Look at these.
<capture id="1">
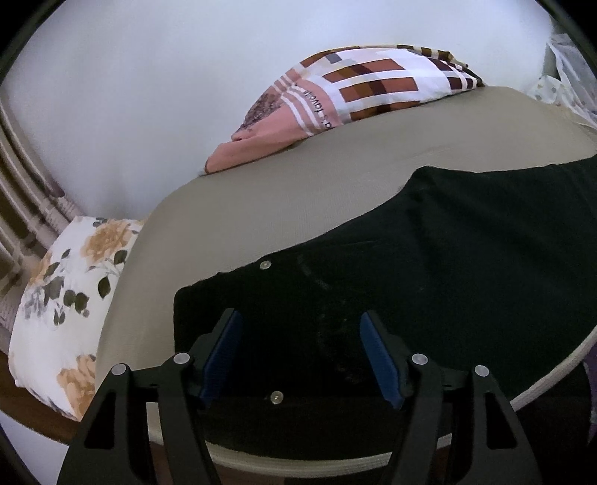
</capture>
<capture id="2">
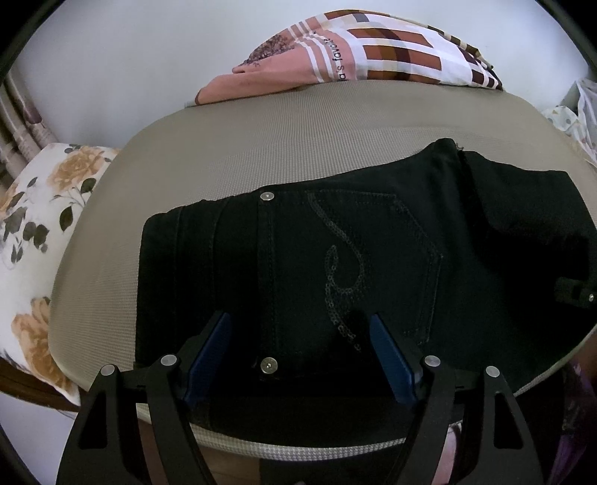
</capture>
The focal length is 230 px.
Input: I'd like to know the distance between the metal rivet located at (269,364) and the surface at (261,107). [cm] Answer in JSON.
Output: {"result_cm": 39.1}
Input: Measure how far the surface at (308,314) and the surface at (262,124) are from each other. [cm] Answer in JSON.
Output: {"result_cm": 29.3}
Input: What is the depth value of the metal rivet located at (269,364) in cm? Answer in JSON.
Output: {"result_cm": 11.9}
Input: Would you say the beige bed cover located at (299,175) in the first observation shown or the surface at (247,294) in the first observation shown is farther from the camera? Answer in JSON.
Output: {"result": "beige bed cover located at (299,175) in the first observation shown"}
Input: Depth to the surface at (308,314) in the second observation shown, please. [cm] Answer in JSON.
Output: {"result_cm": 13.0}
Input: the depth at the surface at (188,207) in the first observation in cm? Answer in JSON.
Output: {"result_cm": 47.8}
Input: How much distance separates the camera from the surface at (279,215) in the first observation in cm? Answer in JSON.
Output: {"result_cm": 31.4}
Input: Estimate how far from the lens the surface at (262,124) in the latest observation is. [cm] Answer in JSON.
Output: {"result_cm": 30.4}
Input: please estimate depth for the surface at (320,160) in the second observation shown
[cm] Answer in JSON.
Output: {"result_cm": 23.5}
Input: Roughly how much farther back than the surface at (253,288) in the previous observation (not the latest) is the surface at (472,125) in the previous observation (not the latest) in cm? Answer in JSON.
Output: {"result_cm": 8.1}
